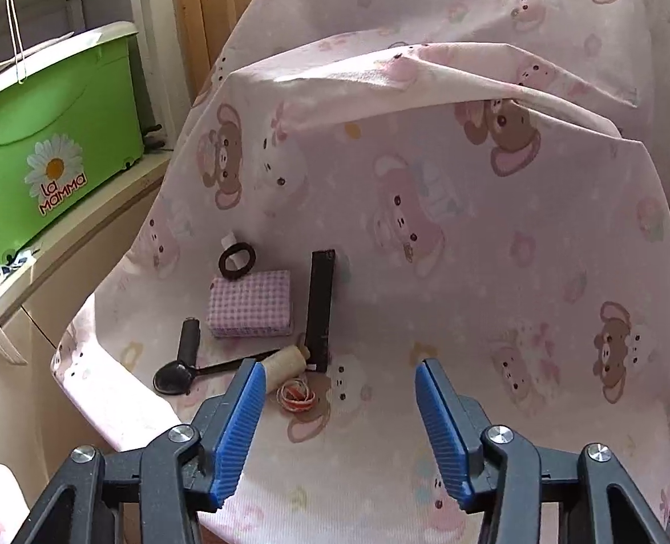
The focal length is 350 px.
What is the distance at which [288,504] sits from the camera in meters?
0.193

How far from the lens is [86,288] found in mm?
485

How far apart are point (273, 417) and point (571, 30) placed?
1.420ft

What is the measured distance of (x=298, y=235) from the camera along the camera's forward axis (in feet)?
0.981

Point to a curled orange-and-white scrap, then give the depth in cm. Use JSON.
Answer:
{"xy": [297, 393], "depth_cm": 24.6}

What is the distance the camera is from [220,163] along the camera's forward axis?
30.8 cm

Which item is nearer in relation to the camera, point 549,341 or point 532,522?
point 532,522

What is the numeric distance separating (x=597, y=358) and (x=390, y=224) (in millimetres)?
219

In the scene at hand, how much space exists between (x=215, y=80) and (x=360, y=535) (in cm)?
45.8

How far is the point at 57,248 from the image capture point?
0.415m

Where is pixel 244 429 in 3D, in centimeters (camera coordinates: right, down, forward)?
(-2.6, 4.4, 8.9)

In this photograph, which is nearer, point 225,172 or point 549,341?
point 549,341

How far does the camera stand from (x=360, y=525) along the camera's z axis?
0.181 m

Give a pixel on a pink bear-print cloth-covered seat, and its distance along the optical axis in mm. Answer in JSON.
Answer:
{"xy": [484, 246], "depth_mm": 221}

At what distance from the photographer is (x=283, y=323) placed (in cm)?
28.2

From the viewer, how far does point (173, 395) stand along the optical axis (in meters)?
0.257

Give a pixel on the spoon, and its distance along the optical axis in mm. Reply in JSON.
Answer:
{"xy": [176, 377], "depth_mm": 261}

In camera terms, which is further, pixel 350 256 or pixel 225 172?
pixel 225 172

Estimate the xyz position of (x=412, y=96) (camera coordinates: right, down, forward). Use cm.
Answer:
(4.4, -10.1, 17.9)

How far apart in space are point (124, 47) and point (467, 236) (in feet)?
2.007
